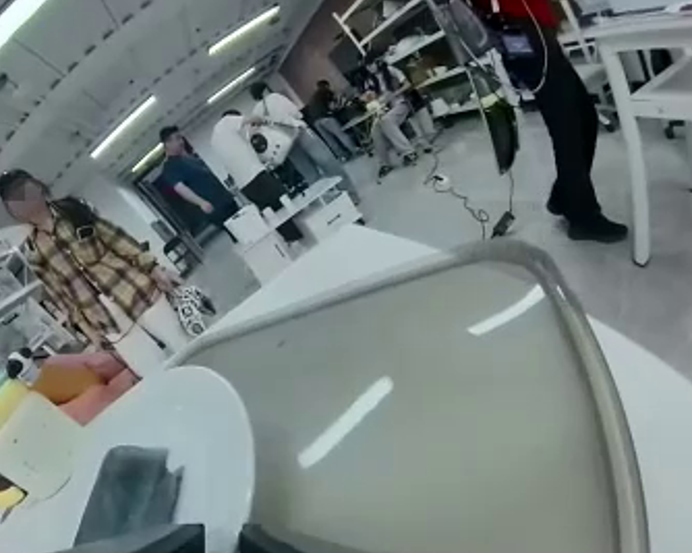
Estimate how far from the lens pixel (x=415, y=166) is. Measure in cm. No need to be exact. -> About 346 cm.
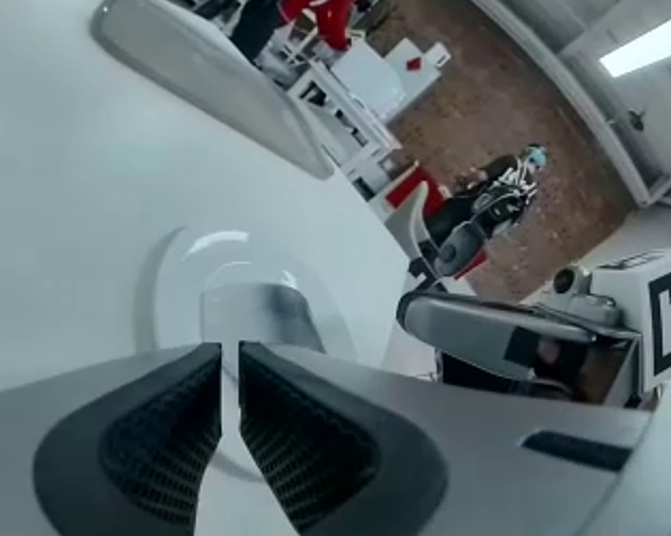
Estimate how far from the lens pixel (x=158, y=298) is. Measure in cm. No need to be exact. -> About 14 cm.
